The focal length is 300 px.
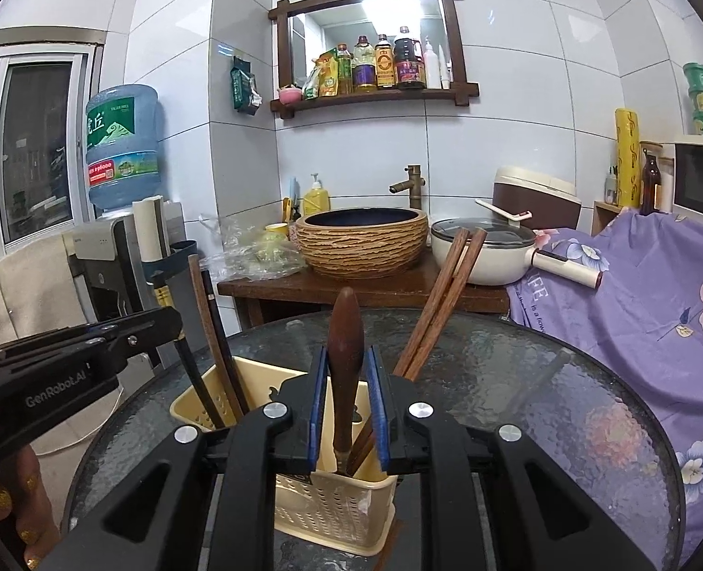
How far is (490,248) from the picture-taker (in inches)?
23.61

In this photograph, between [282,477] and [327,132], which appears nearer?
[282,477]

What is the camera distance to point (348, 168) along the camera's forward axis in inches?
41.40

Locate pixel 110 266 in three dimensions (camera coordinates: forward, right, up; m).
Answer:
(0.627, -0.680, 0.049)

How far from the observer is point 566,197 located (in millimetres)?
684

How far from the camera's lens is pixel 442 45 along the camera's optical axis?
2.550ft

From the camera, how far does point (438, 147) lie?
3.093 feet

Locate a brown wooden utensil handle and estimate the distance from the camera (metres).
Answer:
(346, 342), 0.117 metres

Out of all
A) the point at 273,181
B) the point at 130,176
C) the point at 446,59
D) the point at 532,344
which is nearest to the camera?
the point at 532,344

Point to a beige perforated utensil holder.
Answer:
[326, 503]

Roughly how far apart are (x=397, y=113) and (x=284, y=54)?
1.744 feet

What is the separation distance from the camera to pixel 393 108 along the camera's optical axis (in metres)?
0.926

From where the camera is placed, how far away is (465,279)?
152 mm

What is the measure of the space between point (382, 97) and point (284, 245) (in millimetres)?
621

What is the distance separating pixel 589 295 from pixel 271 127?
1190 millimetres

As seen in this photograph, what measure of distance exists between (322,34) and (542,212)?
1055 mm

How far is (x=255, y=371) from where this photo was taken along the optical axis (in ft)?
0.668

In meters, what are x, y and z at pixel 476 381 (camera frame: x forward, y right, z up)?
(0.381, 0.180, -0.139)

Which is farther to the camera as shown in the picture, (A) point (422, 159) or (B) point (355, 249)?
(A) point (422, 159)
